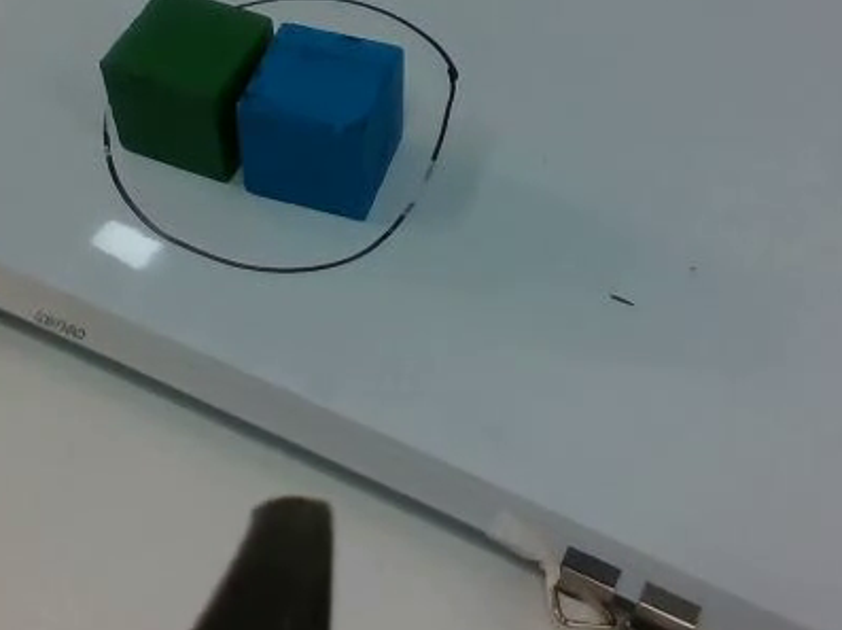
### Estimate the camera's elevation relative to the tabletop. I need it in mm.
It's 381 mm up.

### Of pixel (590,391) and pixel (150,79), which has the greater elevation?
It's pixel (150,79).

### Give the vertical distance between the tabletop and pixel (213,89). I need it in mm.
Its height is 53 mm.

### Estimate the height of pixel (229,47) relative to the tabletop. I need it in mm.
It's 54 mm up.

